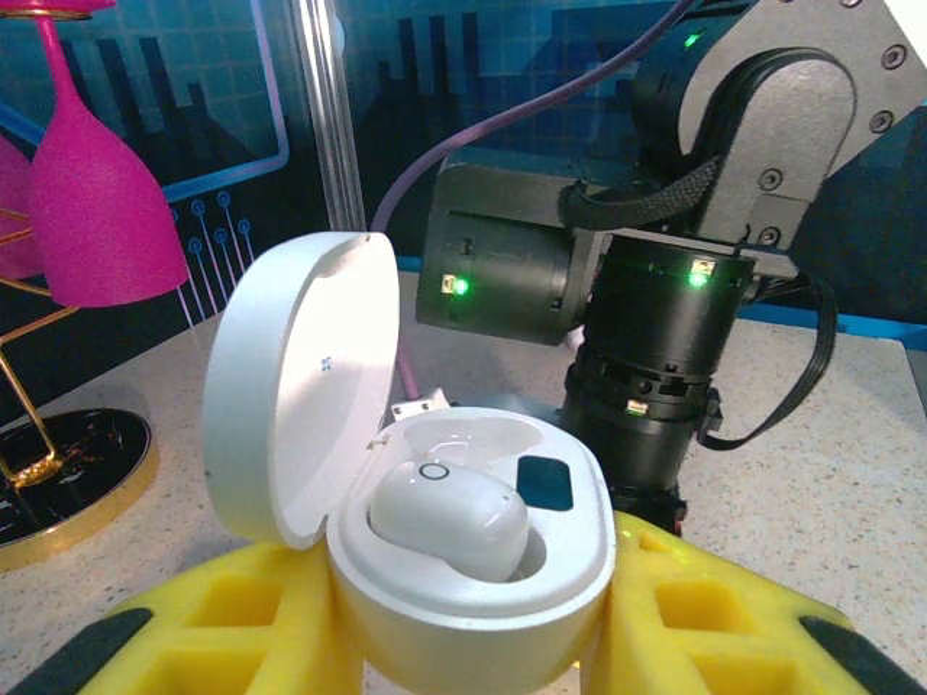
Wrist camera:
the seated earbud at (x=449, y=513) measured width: 0.5 inches
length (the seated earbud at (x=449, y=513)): 0.8 inches
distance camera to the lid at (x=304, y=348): 3.3 inches
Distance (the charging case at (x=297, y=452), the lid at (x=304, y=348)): 0.6 inches
